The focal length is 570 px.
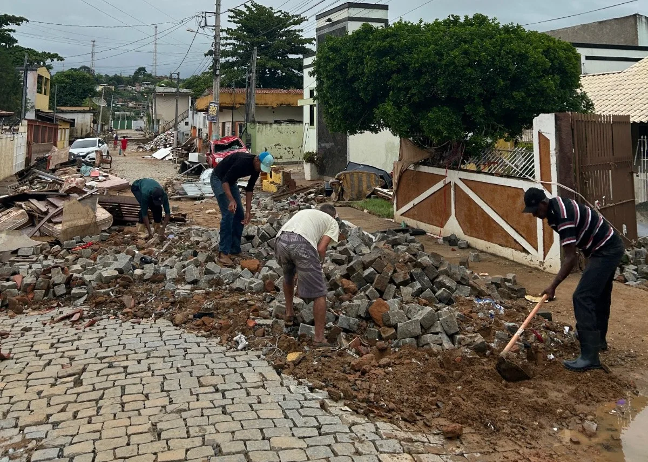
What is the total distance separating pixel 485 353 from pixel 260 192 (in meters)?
17.1

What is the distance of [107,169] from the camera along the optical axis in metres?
28.4

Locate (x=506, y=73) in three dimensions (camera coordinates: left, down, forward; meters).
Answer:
(-3.31, -2.86, 10.23)

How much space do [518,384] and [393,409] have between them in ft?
3.95

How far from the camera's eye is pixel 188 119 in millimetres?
59312

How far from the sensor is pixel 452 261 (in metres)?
9.74

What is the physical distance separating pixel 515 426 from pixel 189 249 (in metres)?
6.53

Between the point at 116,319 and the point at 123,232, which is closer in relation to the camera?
the point at 116,319

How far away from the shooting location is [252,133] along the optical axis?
32.4m

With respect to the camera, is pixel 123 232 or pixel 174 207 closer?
pixel 123 232

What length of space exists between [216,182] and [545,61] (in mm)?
6196

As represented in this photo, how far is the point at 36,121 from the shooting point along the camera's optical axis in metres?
31.7

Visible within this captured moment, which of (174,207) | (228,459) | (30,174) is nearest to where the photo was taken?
(228,459)

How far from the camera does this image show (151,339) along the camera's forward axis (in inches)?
229

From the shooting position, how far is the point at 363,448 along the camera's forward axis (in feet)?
12.1

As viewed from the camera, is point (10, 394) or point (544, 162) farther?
point (544, 162)

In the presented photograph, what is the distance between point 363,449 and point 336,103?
32.7 ft

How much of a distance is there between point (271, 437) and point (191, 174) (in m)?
23.2

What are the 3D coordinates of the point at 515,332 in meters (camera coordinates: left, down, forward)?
(-1.93, 1.03, 5.69)

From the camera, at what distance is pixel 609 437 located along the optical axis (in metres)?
3.99

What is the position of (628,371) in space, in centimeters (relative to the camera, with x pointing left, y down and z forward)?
(-273, 126, 507)

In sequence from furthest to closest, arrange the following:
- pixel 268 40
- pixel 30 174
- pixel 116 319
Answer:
pixel 268 40
pixel 30 174
pixel 116 319

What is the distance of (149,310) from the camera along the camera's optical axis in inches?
268
